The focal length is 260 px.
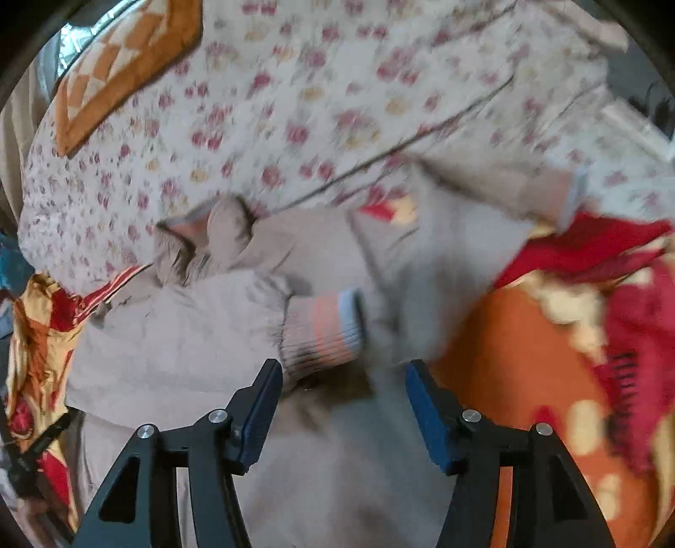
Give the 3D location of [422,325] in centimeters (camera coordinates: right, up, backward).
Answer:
(5.4, -1.9, -16.3)

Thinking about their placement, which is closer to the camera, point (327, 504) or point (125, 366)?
point (327, 504)

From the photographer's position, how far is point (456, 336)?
17.9cm

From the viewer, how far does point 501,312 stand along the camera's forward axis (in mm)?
181

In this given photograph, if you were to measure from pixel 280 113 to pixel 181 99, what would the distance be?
175 millimetres

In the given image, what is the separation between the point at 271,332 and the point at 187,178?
0.29m

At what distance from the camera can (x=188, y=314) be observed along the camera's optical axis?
0.22m

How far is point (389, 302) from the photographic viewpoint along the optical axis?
0.18 m

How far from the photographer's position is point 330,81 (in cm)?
22.7

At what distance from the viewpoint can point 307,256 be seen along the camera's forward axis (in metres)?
0.23

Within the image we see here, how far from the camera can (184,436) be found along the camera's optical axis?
6.3 cm

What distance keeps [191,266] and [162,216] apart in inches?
5.40

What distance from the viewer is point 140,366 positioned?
196mm

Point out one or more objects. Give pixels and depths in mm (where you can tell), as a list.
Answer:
- ribbed cuff [325,329]
- collar [202,240]: 327 mm

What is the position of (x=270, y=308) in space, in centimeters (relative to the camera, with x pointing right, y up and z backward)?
(-4.9, -0.9, -18.3)

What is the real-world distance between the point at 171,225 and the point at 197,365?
0.26 metres

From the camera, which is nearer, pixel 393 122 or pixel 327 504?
pixel 327 504

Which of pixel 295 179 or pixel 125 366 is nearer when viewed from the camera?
pixel 125 366
